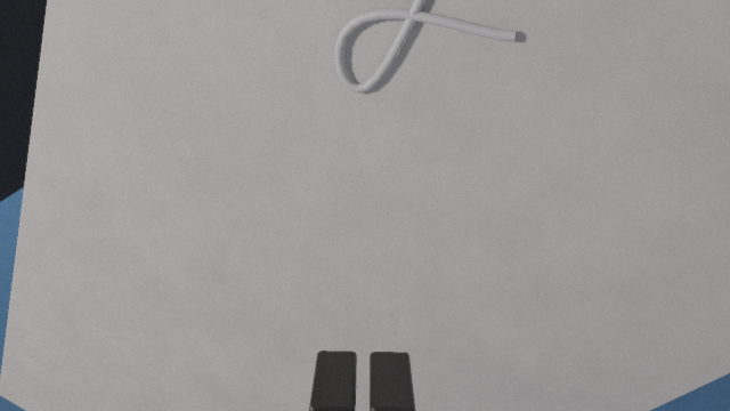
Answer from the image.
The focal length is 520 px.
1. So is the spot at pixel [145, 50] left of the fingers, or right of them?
left
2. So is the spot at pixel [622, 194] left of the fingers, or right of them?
right
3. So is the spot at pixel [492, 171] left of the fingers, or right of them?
right
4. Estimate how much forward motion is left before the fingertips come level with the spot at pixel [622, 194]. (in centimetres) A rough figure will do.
22
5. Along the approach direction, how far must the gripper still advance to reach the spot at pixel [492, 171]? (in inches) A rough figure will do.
9
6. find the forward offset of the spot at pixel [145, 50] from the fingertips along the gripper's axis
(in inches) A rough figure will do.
12
